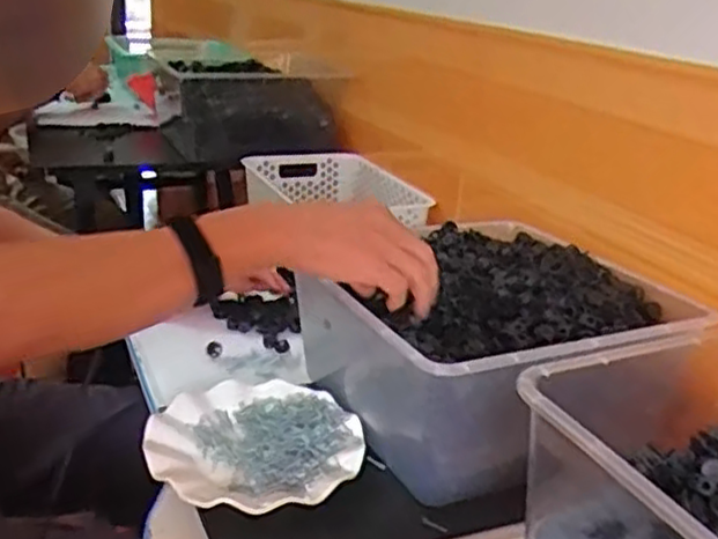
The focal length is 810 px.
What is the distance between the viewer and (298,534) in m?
0.586

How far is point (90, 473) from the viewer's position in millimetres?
1007

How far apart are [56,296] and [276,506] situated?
226 mm

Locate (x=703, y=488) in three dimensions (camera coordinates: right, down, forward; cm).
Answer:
(21.4, 13.7, 51.5)

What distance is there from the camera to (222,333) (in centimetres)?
92.6

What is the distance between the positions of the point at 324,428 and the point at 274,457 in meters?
0.053

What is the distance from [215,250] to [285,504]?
0.202 m

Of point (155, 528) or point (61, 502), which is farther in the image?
point (61, 502)

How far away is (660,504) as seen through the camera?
36.6 cm

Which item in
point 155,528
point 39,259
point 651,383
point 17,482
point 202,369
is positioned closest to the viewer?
point 39,259

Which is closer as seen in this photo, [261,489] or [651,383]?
[261,489]

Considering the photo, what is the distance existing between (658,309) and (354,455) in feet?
1.014

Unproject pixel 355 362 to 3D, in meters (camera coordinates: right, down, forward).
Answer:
(-0.004, 0.092, 0.802)

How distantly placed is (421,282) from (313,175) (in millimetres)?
669

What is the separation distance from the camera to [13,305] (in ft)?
1.829

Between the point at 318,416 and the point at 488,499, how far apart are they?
0.529ft

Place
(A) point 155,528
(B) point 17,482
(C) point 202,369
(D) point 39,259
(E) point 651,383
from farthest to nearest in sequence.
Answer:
(B) point 17,482 → (C) point 202,369 → (E) point 651,383 → (A) point 155,528 → (D) point 39,259

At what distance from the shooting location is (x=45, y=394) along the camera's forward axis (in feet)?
3.282

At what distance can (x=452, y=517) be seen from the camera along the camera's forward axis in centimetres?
64.0

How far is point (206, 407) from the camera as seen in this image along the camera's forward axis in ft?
2.401

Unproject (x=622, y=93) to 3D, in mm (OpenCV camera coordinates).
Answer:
(308, -206, 965)

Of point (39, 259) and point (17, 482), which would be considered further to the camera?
point (17, 482)

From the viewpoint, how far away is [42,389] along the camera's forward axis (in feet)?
3.302
